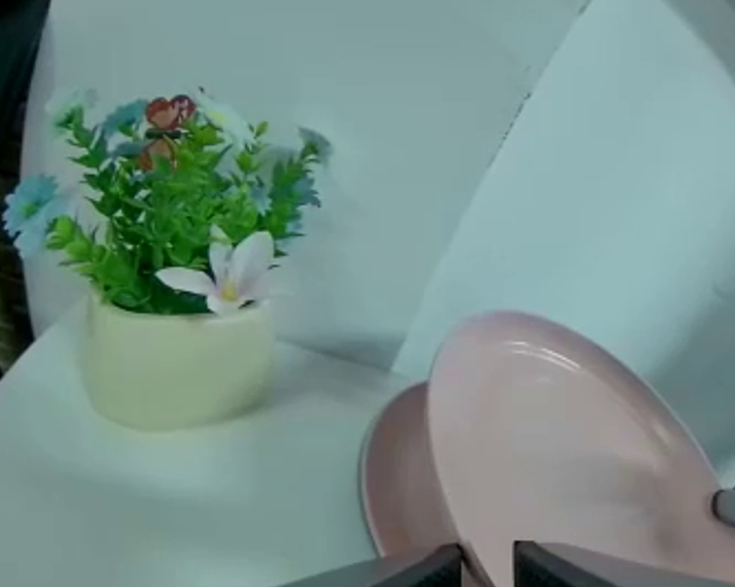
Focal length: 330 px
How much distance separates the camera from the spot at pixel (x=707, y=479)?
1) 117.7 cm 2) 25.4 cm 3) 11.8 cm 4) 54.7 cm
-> 3)
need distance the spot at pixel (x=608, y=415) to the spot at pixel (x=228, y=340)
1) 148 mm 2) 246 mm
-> 2)
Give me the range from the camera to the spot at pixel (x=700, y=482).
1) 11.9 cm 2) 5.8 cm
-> 1)
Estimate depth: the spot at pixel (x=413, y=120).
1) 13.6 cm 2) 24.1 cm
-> 2)
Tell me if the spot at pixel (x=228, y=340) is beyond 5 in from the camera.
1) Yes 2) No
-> 1)
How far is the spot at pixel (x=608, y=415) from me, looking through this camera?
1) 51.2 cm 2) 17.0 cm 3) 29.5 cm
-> 2)
